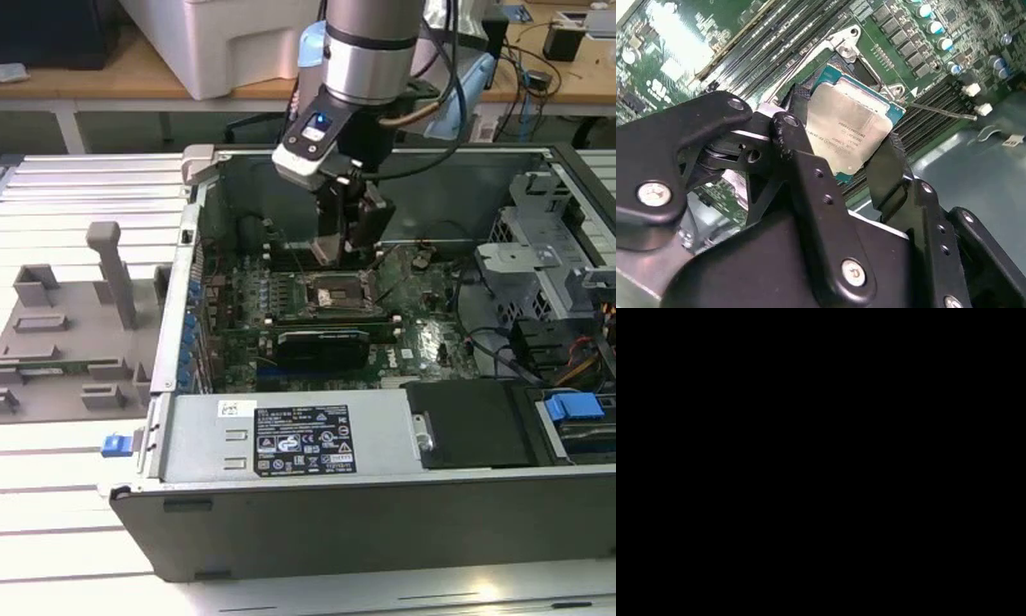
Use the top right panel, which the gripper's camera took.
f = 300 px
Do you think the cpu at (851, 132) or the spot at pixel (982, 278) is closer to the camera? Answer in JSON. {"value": "spot at pixel (982, 278)"}
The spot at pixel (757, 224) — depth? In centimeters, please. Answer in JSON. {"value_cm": 7.6}
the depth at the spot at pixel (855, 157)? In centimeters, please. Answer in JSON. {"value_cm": 15.9}
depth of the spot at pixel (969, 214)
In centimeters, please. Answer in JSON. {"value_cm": 11.8}
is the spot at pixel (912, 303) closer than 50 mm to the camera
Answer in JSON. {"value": false}
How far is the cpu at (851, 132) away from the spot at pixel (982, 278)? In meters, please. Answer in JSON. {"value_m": 0.082}
